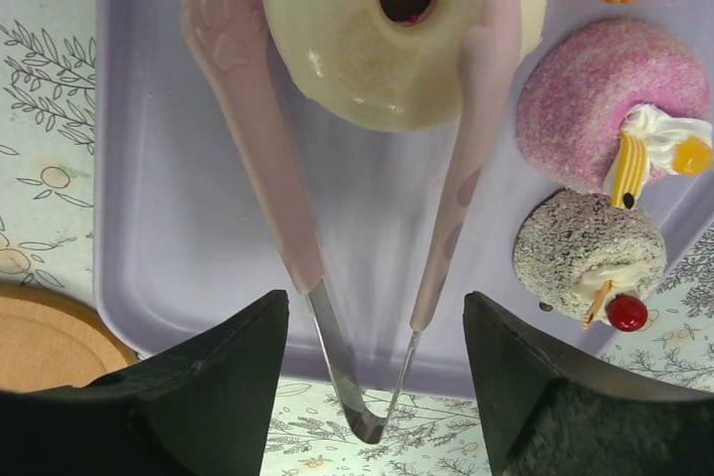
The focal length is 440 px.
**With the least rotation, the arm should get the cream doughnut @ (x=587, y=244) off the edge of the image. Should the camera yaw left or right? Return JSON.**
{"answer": "left"}

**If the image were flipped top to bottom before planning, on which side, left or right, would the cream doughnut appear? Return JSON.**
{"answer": "right"}

